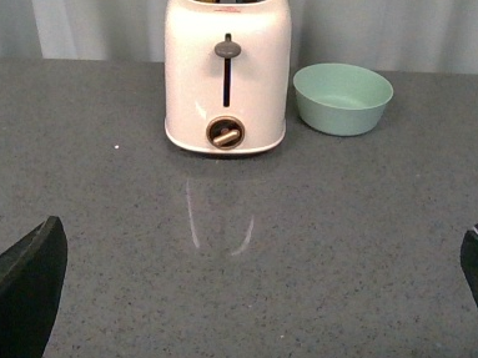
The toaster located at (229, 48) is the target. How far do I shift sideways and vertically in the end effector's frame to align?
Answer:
To center the toaster located at (229, 48) on the tool axis, the gripper moves 0.4 cm to the right and 9.1 cm down.
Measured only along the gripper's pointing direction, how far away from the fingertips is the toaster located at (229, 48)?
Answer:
In the gripper's forward direction, the gap from the tips to the toaster located at (229, 48) measures 35.4 cm.
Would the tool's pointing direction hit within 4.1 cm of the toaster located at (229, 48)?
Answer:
no
